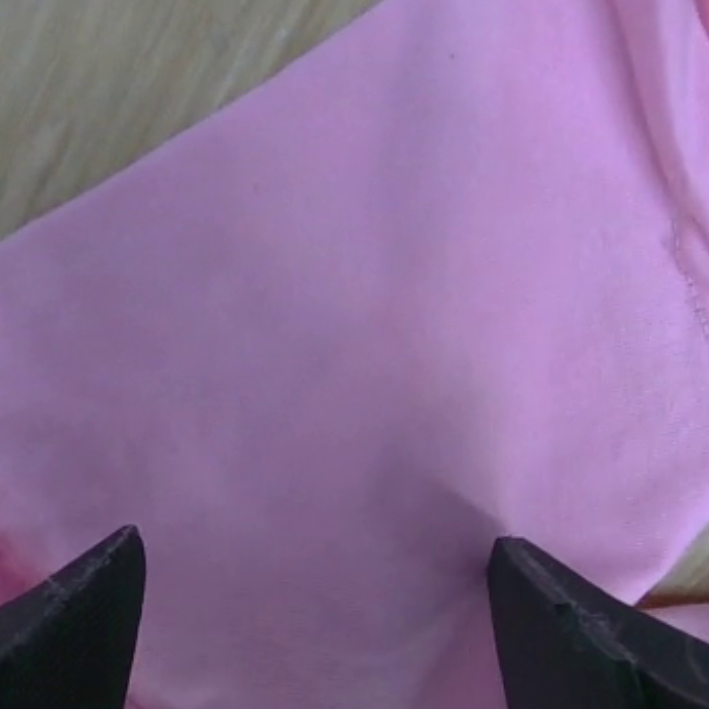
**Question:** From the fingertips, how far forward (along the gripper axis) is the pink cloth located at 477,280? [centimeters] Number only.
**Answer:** 3.6

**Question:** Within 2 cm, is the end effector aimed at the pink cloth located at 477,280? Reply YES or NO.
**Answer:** NO

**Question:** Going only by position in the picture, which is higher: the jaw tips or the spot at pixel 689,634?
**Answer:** the jaw tips

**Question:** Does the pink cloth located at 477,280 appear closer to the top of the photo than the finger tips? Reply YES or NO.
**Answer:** YES

